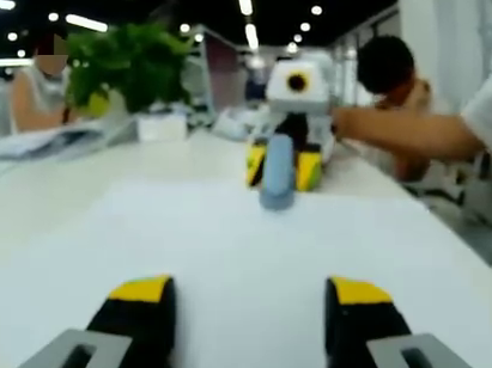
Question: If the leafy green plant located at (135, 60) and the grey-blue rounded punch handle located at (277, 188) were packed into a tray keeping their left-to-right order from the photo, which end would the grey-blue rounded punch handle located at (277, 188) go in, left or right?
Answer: right

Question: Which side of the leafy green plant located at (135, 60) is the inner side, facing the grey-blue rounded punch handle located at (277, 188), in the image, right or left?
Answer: right

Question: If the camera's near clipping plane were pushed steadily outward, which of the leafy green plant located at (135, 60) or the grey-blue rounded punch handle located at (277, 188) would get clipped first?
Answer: the grey-blue rounded punch handle

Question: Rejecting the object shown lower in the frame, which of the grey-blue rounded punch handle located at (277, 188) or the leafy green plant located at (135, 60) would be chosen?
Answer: the leafy green plant

